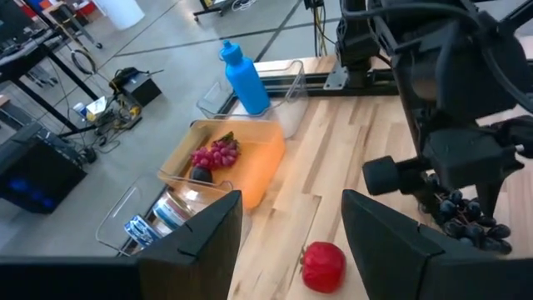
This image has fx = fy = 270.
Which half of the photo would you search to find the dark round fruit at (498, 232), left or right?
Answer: right
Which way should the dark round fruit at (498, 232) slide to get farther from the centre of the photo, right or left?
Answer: right
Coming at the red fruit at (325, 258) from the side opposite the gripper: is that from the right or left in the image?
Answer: right
